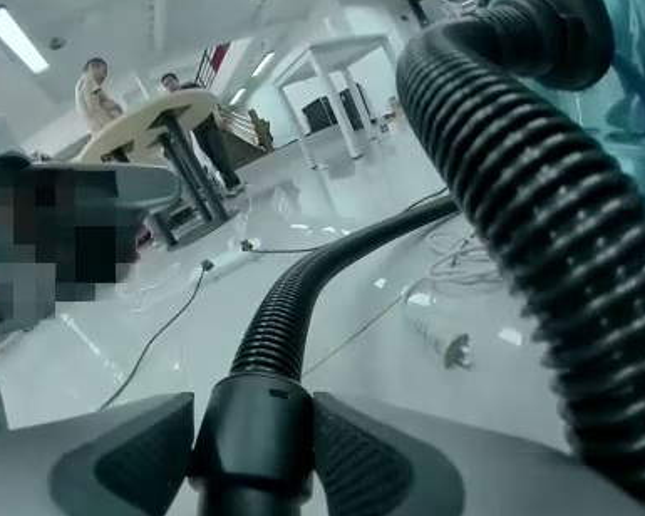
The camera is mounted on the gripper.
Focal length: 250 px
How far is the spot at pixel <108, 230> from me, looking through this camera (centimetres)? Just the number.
11.3
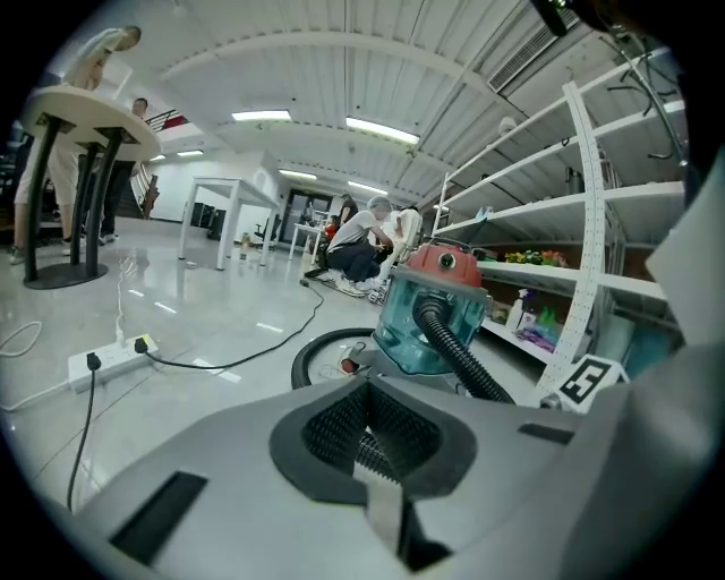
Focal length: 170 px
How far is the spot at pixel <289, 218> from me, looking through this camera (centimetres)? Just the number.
572.7
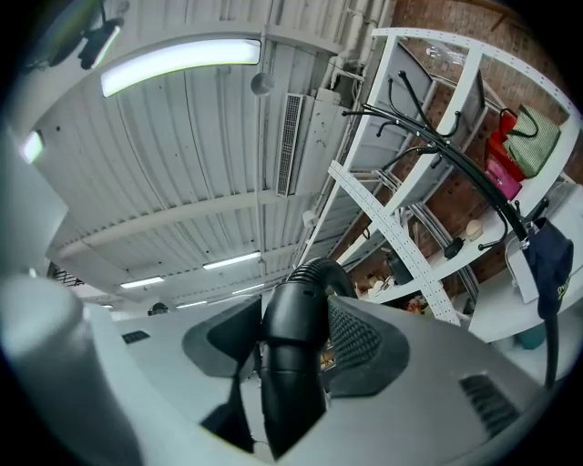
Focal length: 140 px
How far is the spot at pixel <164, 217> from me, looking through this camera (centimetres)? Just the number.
159.3
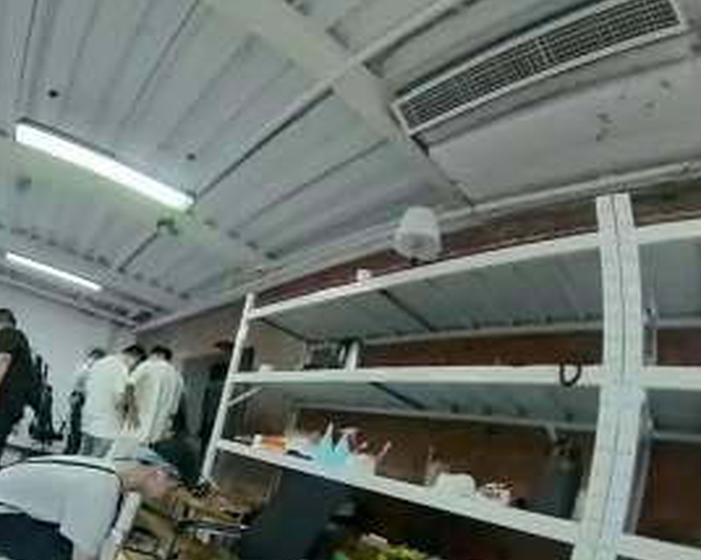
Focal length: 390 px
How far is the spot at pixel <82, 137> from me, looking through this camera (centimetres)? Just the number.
262.5
